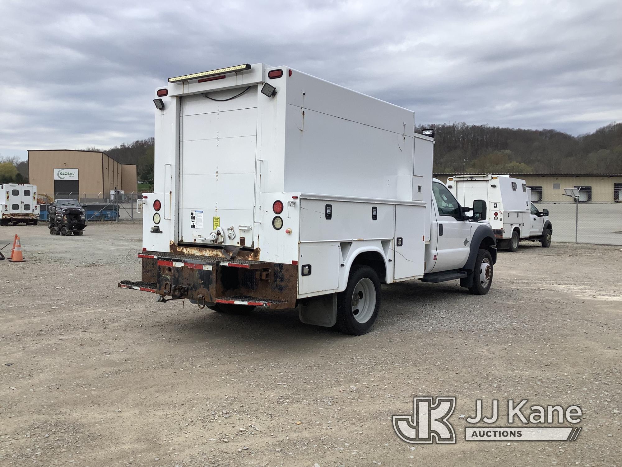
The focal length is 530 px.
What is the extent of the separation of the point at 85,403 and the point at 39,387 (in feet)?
2.24

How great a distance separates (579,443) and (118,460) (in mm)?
3245

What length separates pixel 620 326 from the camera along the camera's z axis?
25.1ft

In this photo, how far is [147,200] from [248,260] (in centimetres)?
195

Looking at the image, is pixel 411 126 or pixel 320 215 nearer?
pixel 320 215

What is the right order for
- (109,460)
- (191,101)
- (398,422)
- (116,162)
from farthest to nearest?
(116,162)
(191,101)
(398,422)
(109,460)

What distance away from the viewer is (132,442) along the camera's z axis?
378cm

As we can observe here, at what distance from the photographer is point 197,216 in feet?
21.9

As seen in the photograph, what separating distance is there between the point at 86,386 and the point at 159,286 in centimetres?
166

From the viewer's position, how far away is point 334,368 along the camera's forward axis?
5.51 metres

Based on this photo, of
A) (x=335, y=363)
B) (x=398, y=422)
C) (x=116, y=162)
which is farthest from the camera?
(x=116, y=162)

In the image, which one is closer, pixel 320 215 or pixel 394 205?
pixel 320 215

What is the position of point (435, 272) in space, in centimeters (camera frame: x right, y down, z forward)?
(209, 65, 886)

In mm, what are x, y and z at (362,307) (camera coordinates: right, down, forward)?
(680, 978, 7020)

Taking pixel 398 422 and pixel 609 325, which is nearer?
pixel 398 422

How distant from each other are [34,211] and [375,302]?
108 ft

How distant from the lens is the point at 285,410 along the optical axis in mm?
4375

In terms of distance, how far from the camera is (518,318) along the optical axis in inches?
318

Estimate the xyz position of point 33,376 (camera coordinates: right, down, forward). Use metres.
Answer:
(-2.72, 1.40, 5.18)

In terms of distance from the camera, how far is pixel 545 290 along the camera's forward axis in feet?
35.8

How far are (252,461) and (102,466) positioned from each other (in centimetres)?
97

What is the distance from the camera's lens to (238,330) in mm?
7137

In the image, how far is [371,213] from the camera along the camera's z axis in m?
6.76
